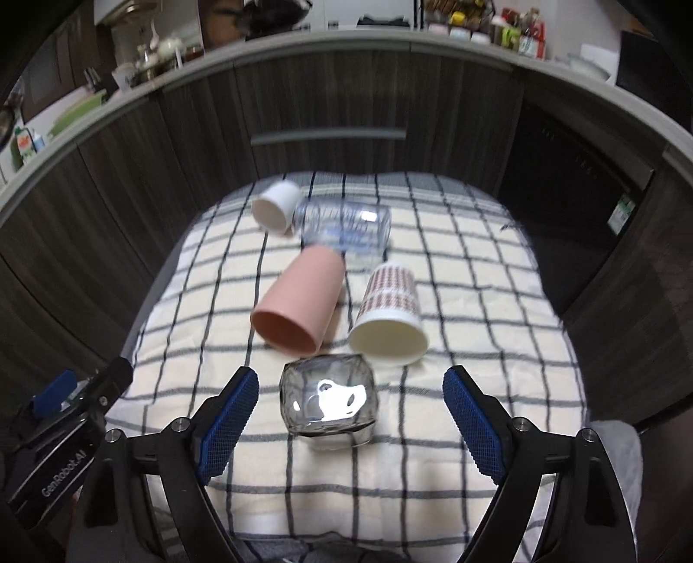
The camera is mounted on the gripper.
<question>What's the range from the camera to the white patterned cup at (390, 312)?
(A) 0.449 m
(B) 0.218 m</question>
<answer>B</answer>
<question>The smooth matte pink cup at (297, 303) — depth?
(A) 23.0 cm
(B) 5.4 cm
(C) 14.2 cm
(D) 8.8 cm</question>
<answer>A</answer>
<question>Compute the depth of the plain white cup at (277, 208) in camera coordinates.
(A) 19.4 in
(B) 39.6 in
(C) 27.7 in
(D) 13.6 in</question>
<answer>D</answer>
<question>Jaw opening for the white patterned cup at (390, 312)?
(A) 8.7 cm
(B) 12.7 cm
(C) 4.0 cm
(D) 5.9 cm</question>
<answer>D</answer>
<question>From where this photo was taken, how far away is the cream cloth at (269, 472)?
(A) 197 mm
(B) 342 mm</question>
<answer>A</answer>
